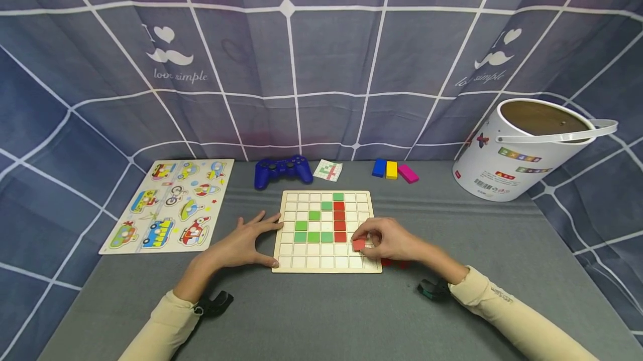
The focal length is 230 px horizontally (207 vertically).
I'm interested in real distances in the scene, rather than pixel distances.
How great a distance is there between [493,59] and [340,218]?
473 millimetres

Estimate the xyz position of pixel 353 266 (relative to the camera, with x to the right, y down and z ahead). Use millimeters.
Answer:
(59, 197, 472)

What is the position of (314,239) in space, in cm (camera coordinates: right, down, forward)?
(-2.3, 14.4, 51.2)

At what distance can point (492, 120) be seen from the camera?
1.660 ft

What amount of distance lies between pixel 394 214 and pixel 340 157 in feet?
0.781

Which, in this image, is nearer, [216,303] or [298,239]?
[216,303]

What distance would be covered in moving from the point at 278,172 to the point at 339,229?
0.740 feet

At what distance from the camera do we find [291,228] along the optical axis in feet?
1.729

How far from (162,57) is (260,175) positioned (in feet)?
1.068

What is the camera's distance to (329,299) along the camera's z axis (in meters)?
0.437

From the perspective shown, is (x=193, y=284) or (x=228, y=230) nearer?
(x=193, y=284)

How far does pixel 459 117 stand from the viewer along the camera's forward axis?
0.572 metres

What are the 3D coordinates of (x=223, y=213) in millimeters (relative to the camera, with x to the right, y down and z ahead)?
(-242, 87, 554)

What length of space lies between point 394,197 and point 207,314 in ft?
1.555

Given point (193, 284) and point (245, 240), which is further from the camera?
point (245, 240)

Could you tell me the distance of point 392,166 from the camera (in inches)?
25.65

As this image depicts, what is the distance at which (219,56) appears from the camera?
1.411 feet

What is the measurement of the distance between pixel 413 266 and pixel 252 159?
20.28 inches

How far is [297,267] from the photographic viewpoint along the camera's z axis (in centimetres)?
47.1

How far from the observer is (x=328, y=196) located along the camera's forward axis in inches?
23.12

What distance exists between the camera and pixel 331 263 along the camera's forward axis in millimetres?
480

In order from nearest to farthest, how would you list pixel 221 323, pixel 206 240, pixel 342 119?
pixel 221 323 → pixel 206 240 → pixel 342 119

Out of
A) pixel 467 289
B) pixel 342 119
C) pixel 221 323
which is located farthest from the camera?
pixel 342 119
